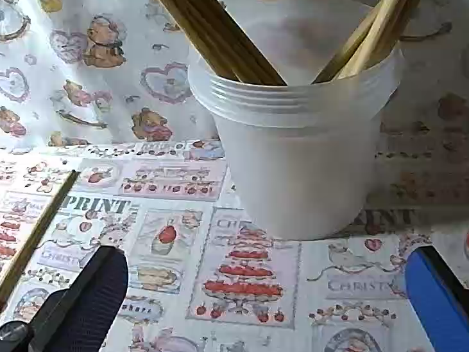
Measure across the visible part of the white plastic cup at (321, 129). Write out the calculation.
Physical span ≈ 12.4 cm
Edges: (269, 9), (358, 212)
Span in the image = √((358 − 269)² + (212 − 9)²) = 222 px
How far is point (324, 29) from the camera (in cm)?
21.7
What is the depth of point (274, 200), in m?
0.195
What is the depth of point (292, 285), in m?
0.192
